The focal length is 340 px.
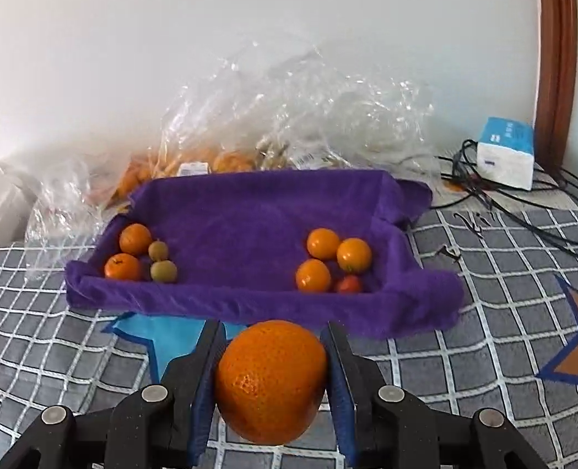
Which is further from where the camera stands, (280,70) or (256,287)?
(280,70)

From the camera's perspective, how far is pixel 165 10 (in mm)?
433

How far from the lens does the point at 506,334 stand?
23.4 centimetres

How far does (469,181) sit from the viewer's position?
413 mm

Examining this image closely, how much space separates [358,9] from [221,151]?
12.26 inches

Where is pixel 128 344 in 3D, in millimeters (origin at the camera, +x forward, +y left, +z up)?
(284, 152, -105)

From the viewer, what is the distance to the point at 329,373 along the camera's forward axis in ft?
0.313

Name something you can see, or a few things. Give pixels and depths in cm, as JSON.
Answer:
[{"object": "little red fruit", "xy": [347, 284], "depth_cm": 28.3}, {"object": "purple towel tray", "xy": [266, 210], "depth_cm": 41.7}, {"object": "blue-white box", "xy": [506, 152], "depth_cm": 38.8}]

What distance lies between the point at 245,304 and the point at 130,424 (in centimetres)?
21.7

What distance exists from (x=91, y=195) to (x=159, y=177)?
11.4 cm

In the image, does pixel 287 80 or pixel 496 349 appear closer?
pixel 496 349

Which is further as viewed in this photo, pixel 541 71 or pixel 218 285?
pixel 541 71

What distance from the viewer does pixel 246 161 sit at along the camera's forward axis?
49.6cm

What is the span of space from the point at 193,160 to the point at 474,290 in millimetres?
421

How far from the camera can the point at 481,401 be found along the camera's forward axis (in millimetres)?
198

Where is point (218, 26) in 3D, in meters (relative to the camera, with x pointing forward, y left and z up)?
(0.453, 0.107, 0.328)

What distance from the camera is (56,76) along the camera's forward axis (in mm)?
485

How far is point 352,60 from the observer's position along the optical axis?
1.562ft
